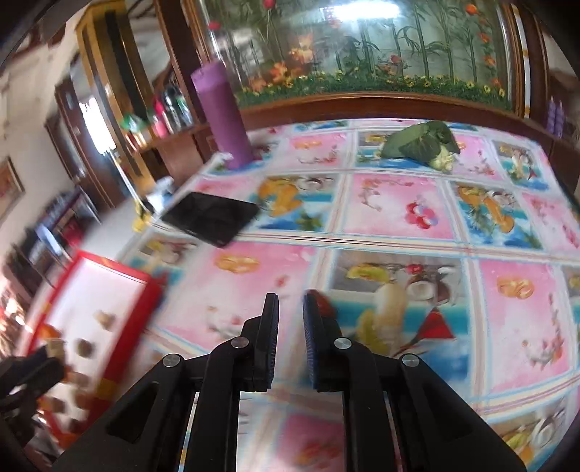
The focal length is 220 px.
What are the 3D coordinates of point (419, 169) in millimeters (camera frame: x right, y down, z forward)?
(198, -110, 281)

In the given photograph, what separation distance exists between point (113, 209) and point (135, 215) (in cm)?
106.1

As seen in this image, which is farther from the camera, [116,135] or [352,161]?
[116,135]

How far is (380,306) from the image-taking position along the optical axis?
0.523 feet

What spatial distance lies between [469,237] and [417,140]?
180 millimetres

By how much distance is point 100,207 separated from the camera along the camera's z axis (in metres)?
2.805

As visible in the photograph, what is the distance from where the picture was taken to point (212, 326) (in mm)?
182

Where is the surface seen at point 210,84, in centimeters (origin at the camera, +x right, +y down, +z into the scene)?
(-13.4, -27.1, 29.7)

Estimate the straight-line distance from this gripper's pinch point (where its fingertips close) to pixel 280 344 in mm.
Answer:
51

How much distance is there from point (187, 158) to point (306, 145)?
1.246 meters

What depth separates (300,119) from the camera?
1.085m

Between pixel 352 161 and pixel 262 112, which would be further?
pixel 262 112

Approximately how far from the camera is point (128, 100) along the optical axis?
4.222 ft

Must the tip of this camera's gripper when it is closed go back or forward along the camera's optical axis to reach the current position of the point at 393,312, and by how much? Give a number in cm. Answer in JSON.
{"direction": "forward", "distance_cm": 2.3}

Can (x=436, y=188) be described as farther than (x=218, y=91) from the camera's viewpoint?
No

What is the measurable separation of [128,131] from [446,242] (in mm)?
2150

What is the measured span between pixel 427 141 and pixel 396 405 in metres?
0.336

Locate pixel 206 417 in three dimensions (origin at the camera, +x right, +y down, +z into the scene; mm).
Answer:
(-21, 45, 42)

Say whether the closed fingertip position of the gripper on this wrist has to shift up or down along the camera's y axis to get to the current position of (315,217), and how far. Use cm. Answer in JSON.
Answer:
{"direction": "up", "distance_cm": 6.5}

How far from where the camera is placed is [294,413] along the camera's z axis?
0.117 meters

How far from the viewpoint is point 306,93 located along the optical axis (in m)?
1.019

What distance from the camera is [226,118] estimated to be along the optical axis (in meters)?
0.348

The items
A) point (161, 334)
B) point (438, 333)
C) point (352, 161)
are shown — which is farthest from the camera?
point (352, 161)

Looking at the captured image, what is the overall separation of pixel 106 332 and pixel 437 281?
352 mm

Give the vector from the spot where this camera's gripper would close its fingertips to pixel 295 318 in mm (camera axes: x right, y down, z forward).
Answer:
(4, 24, 42)

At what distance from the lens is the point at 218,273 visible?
22.7 cm

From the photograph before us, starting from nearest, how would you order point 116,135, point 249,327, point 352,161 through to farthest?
point 249,327, point 352,161, point 116,135
